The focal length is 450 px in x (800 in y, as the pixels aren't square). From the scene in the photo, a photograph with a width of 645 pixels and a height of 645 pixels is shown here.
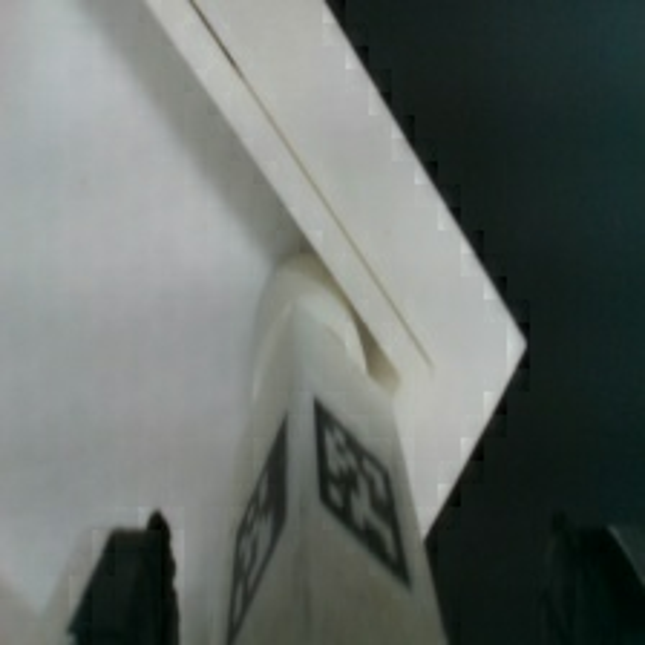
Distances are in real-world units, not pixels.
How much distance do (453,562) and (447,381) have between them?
0.067m

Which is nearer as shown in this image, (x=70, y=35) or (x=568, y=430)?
(x=70, y=35)

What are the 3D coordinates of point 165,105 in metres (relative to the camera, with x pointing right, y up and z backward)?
(-0.049, 0.036, -0.137)

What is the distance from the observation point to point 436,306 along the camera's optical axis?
0.421 feet

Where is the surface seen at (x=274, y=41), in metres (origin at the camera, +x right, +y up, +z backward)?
(-0.013, 0.038, -0.111)

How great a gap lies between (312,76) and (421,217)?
36mm

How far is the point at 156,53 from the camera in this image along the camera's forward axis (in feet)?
0.440

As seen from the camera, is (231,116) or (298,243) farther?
(298,243)

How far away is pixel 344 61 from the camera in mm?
113

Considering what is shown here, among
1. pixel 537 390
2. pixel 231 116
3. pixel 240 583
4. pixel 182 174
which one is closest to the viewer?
pixel 240 583

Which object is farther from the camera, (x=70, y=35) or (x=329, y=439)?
(x=70, y=35)

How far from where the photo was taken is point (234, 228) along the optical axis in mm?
146

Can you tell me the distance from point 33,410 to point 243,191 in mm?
81

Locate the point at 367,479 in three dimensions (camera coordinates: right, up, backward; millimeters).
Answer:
(8, -18, -90)

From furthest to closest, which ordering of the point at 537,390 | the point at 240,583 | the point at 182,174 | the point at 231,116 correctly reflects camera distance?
1. the point at 537,390
2. the point at 182,174
3. the point at 231,116
4. the point at 240,583

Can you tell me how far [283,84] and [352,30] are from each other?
0.121ft

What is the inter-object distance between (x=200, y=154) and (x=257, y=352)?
0.040m

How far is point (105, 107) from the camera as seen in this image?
13.5cm

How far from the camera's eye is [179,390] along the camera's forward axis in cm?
15.4

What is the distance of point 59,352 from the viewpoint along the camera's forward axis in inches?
5.81

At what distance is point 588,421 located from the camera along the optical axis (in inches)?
6.92

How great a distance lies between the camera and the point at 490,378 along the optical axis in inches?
5.29

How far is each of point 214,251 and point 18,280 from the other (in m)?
0.060
